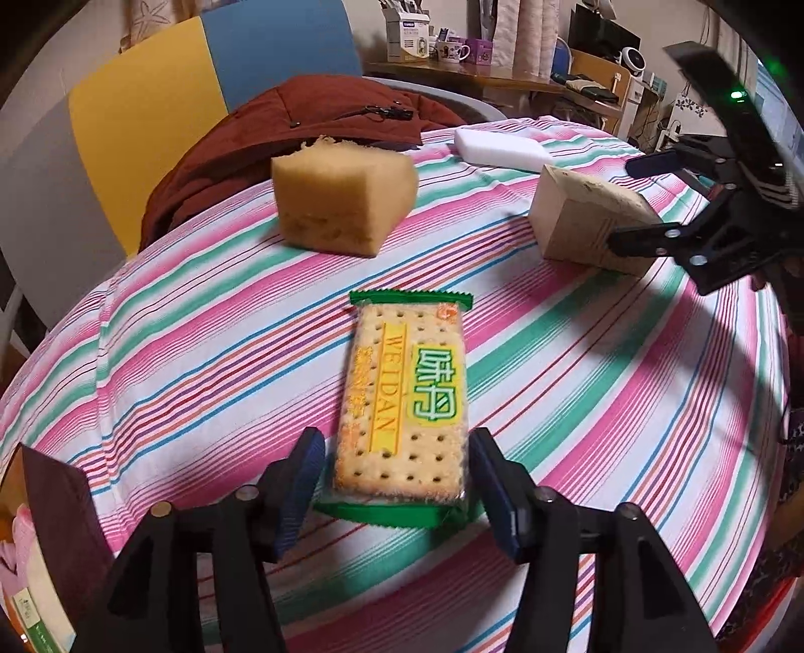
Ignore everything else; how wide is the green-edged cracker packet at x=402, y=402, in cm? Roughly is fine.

around 5 centimetres

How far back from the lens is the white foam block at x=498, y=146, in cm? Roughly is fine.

around 24 centimetres

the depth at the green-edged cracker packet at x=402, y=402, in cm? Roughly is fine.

around 12 centimetres

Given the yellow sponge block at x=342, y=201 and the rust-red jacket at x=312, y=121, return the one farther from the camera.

the rust-red jacket

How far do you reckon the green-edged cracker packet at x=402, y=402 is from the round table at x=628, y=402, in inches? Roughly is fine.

around 5 inches

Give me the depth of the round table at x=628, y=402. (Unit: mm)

around 128 millimetres

